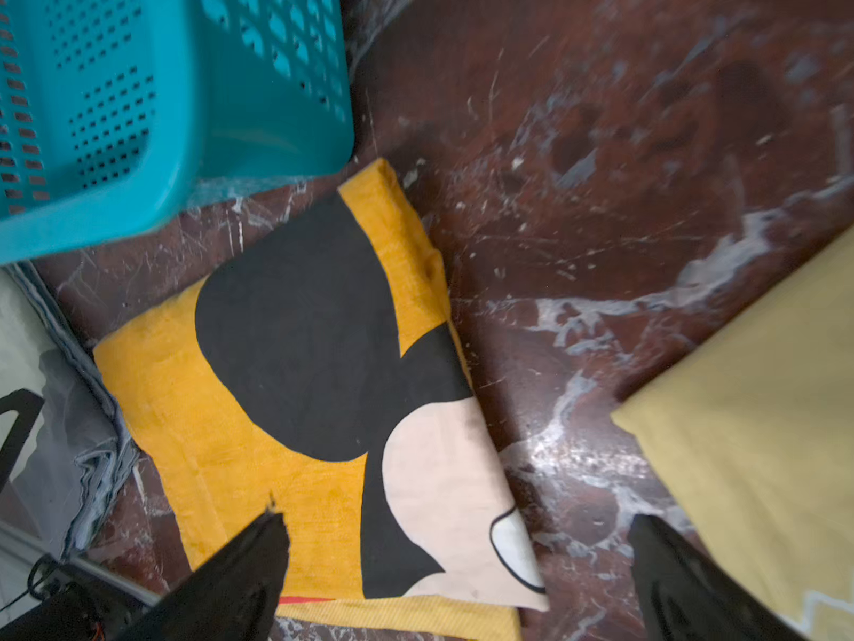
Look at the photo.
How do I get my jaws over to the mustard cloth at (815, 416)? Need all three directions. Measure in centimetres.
right: 11.9, then up: 0.8, then forward: 3.3
